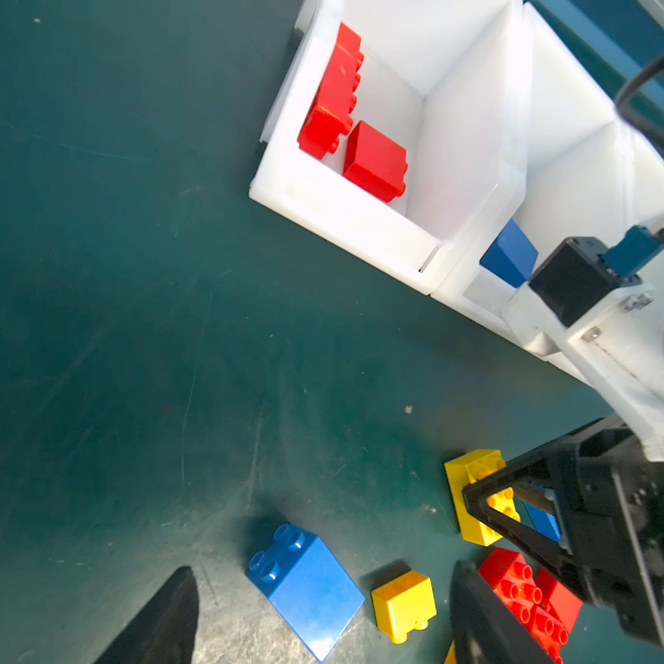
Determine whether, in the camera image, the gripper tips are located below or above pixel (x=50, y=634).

Above.

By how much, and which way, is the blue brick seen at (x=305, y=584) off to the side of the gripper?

0.8 cm to the left.

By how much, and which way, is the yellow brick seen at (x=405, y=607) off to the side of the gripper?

4.3 cm to the right.

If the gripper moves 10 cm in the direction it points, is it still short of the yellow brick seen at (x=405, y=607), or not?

No.

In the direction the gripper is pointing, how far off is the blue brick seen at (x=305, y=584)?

3.6 cm.

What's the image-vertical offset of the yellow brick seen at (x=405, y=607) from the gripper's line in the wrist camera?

11.9 cm down.

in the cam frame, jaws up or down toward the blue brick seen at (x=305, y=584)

Down.

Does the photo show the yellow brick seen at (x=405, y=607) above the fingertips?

No.

